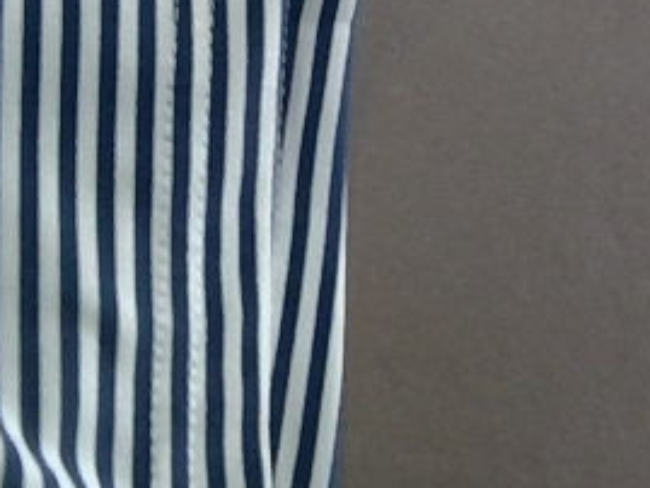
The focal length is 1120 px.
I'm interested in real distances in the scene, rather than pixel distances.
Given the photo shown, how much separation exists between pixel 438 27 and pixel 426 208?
0.036m

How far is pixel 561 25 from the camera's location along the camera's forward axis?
0.225 meters

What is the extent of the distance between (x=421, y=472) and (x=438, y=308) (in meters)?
0.029

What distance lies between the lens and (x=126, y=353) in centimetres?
17.7

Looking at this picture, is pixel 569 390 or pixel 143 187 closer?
pixel 143 187

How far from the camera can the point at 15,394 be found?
17.0cm

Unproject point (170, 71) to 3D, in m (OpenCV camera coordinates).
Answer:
(-0.026, -0.029, 0.184)

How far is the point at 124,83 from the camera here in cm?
18.2

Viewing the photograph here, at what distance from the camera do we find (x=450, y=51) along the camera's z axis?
0.215 meters

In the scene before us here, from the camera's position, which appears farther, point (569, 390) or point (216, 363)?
point (569, 390)

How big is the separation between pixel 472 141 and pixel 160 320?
71 millimetres

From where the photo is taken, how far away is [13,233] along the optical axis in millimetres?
174

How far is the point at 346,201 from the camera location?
203mm

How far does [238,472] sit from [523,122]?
0.088m

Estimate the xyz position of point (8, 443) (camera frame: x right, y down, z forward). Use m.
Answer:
(-0.047, 0.030, 0.166)

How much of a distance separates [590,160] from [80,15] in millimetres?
103

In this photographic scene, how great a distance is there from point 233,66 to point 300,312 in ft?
0.143

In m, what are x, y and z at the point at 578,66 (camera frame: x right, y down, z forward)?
(0.050, -0.035, 0.225)

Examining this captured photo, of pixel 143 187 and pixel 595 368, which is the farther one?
pixel 595 368

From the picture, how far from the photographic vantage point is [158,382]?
7.06 inches

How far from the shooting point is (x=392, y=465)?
0.198 m
